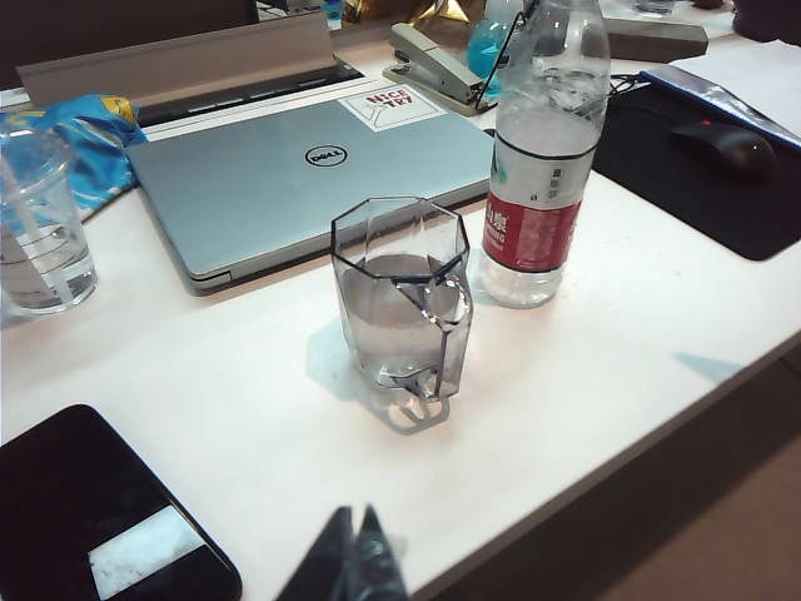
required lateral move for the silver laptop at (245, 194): Left.
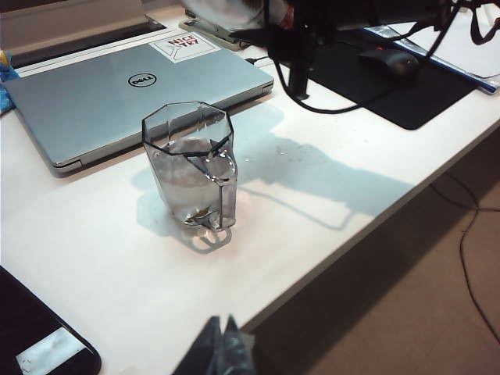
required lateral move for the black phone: Left.
